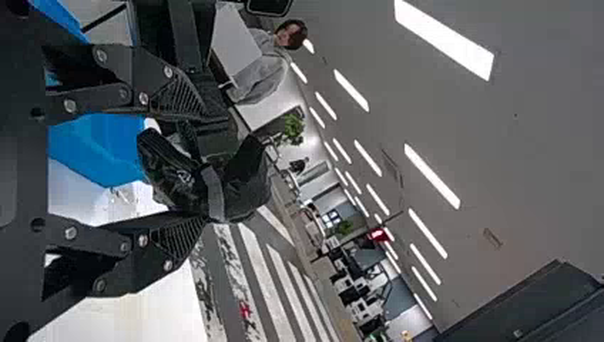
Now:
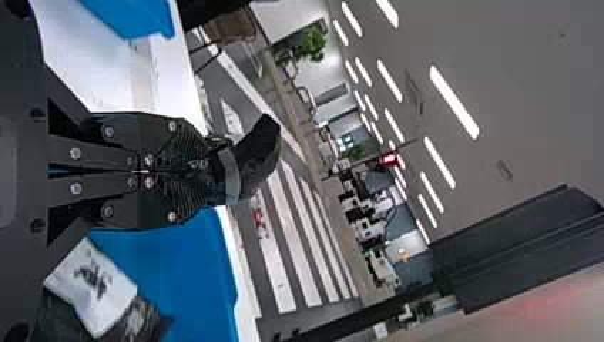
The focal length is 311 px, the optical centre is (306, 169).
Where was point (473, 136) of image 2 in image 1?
[455, 206]
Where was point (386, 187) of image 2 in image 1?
[378, 261]
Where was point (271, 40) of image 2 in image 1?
[252, 127]
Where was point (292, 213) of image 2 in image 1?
[283, 303]
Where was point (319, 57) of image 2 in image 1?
[299, 140]
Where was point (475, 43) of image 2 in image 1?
[440, 122]
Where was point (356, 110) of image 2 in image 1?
[339, 186]
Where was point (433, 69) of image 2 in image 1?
[407, 146]
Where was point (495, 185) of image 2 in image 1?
[486, 254]
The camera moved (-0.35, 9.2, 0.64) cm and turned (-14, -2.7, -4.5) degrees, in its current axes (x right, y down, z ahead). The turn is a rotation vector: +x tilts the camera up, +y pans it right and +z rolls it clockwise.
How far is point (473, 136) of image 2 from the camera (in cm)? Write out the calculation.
In image 1: (455, 206)
Lens distortion: small
With the camera's turn undone = (455, 206) rotated by (14, 2.7, 4.5) degrees = (472, 142)
Parallax in y = 142 - 136 = 6 px, too small to triangulate
Depth by eye ≈ 432.6 cm
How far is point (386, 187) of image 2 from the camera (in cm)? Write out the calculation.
In image 1: (378, 261)
Lens distortion: small
With the camera's turn undone = (378, 261) rotated by (14, 2.7, 4.5) degrees = (386, 189)
Parallax in y = 189 - 187 = 2 px, too small to triangulate
Depth by eye ≈ 926.6 cm
